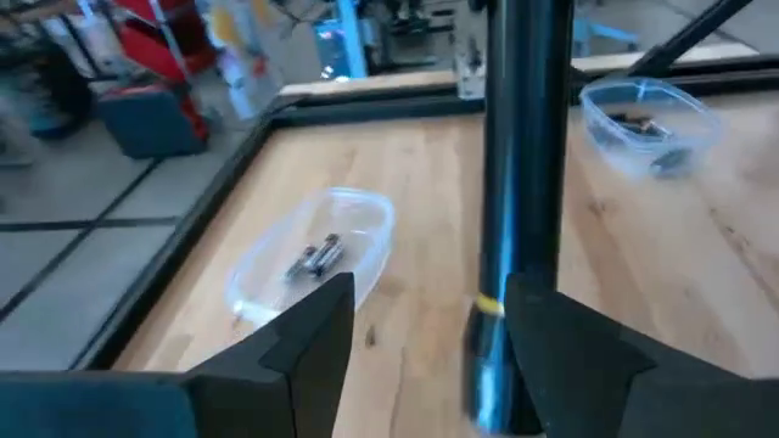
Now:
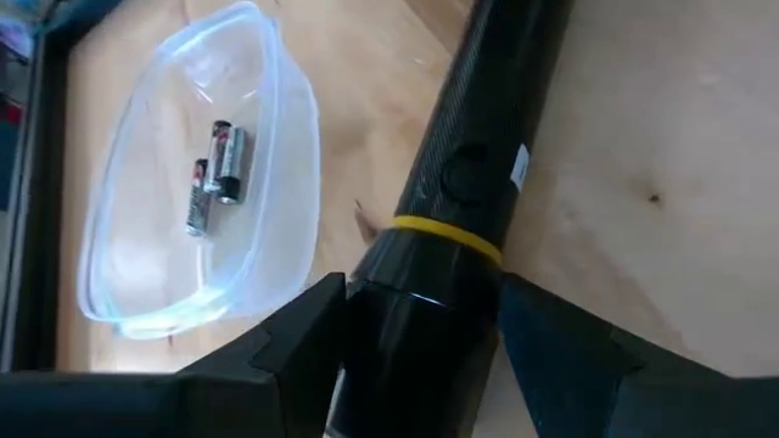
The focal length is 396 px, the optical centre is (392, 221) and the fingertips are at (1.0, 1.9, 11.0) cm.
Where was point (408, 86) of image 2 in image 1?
[434, 285]
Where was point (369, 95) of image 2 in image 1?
[417, 276]
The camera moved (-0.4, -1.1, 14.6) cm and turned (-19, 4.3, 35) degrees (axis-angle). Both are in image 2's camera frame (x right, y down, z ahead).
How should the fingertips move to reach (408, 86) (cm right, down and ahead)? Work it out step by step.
Match in image 1: (434, 285)
Lens distortion: small
Corrected for the turn = (434, 285) rotated by (19, -4.3, -35) degrees = (396, 133)
Parallax in y = 133 − 86 = 47 px
Pixels from centre = 133 − 221 = -88 px
Depth = (focal length × move down − pixels from centre × move ahead) ÷ parallax = (396 × (-1.1) − (-88) × 14.6) ÷ 47 = (-435.6 − (-1284.8)) ÷ 47 = 849.2 ÷ 47 = 18.1 cm
Right of the camera = (x − centre x) × depth ÷ focal length = (408 − 392) × 18.1 ÷ 396 = 0.7 cm
Down from the camera = (y − centre y) × depth ÷ focal length = (86 − 221) × 18.1 ÷ 396 = -6.2 cm
Offset = (right, down, depth) − fingertips = (0.7, -6.2, 18.1) − (1.0, 1.9, 11.0) = (-0.3, -8.1, 7.1) cm
Between the fingers? no
